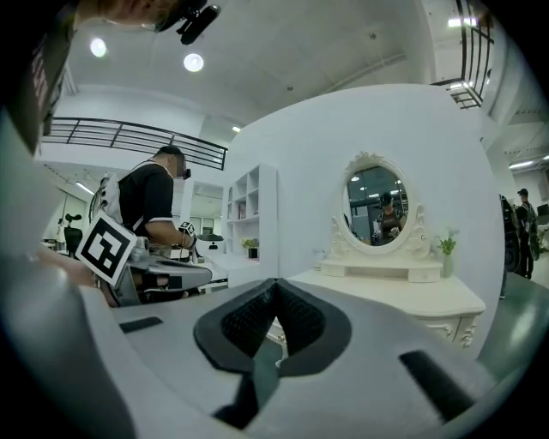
depth gap pixel column 277, row 243 vs pixel column 320, row 179 - 1.1 ft
distance from pixel column 277, row 243 to pixel column 215, row 250 - 4.6 ft
range to pixel column 261, row 167 - 4.8 ft
pixel column 389, row 281 distance from viewpoint - 1.7 ft
depth of pixel column 215, row 250 - 7.2 ft
viewer distance to pixel column 263, row 202 - 4.6 ft
